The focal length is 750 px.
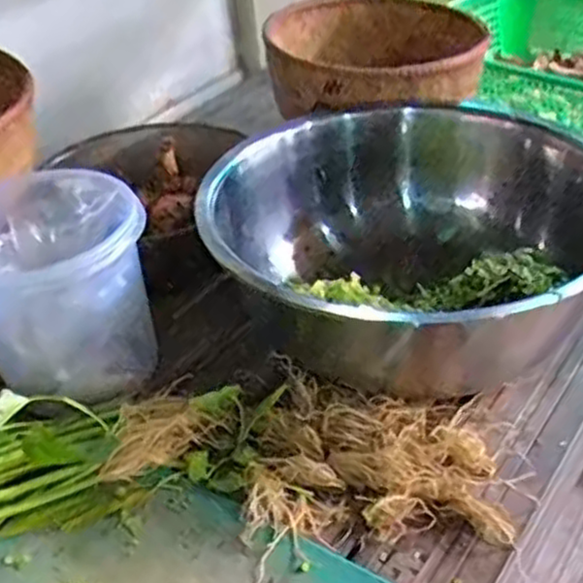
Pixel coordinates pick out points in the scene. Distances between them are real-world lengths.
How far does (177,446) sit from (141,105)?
806mm

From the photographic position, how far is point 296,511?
55.8 cm

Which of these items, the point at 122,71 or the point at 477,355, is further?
the point at 122,71

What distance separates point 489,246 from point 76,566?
0.52 meters

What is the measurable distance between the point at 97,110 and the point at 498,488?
0.94m

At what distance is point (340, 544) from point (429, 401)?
15.6 centimetres

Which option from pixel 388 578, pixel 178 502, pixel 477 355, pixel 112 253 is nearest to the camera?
pixel 388 578

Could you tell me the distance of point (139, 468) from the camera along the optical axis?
1.978 ft

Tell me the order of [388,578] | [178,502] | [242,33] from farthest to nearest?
[242,33]
[178,502]
[388,578]

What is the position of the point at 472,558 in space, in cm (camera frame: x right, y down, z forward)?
(13.4, 19.7, 53.1)

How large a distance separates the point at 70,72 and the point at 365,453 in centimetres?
85.6

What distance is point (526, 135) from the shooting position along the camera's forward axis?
78.3 centimetres

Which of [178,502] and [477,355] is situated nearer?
[178,502]

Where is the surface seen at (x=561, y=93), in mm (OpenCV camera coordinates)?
(340, -245, 980)

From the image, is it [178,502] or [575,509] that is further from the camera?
[575,509]

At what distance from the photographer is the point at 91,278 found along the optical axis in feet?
2.11

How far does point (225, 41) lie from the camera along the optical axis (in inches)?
52.93

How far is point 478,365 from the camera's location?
2.411 feet

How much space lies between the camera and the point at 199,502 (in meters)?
0.57

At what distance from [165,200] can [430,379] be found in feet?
1.17

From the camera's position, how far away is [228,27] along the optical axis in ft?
4.37

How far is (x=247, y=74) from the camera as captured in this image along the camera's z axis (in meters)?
1.37

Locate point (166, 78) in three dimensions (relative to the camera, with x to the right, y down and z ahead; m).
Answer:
(-0.204, -0.343, 1.292)
